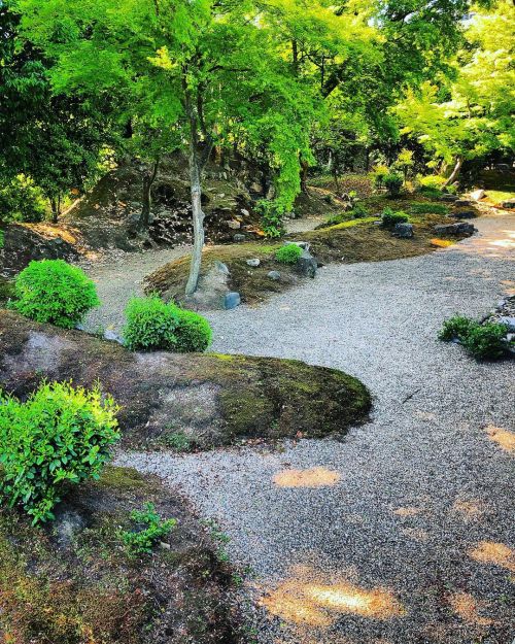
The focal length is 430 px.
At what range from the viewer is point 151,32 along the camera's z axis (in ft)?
25.8

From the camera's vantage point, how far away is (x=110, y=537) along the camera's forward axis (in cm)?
320

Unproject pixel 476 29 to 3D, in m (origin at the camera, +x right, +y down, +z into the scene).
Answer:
(9.16, -12.24, 17.84)

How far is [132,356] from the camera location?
20.5ft

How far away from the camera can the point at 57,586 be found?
276cm

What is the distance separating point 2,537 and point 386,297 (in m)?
9.60

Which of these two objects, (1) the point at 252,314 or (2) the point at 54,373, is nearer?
(2) the point at 54,373

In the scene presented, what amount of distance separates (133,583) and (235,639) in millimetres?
770

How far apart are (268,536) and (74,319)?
5160mm

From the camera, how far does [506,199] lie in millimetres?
22453

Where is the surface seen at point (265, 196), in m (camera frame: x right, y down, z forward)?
(0.42, -6.84, 23.22)

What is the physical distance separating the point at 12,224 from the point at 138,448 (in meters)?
12.5

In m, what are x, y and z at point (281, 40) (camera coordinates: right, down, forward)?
(0.51, -5.91, 8.95)

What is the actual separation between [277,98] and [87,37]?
14.1 feet

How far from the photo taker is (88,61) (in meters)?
7.70

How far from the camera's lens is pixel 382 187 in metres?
27.8

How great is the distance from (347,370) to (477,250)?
10166 mm

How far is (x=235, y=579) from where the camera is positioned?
127 inches

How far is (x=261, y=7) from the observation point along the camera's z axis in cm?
799

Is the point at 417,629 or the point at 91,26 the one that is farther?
the point at 91,26

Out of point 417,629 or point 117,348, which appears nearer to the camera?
point 417,629

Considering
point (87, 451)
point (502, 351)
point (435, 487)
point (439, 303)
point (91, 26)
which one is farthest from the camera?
point (439, 303)

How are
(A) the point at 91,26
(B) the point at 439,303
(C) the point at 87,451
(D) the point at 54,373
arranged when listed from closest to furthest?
(C) the point at 87,451 < (D) the point at 54,373 < (A) the point at 91,26 < (B) the point at 439,303
